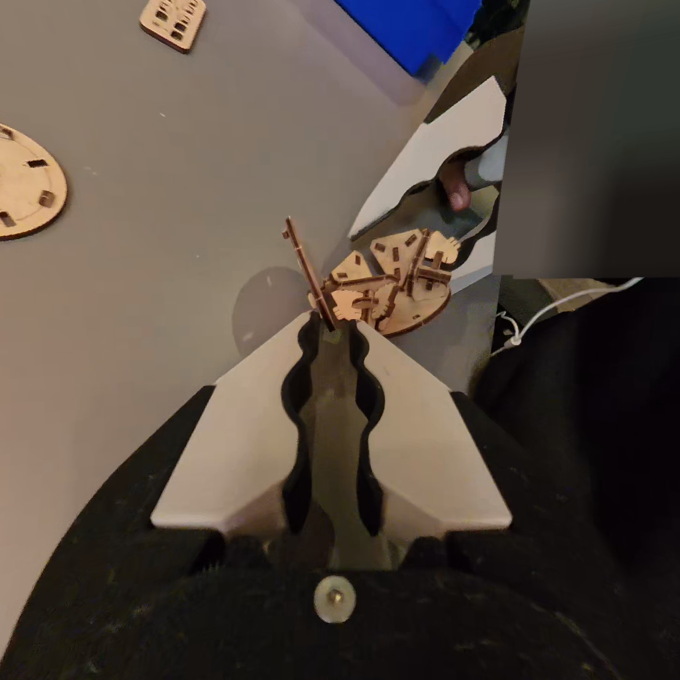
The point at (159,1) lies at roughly 21.2 centimeters from the camera.
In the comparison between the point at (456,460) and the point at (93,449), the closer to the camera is the point at (456,460).
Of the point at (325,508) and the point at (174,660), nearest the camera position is the point at (174,660).
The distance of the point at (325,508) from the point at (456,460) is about 9.0 centimeters.
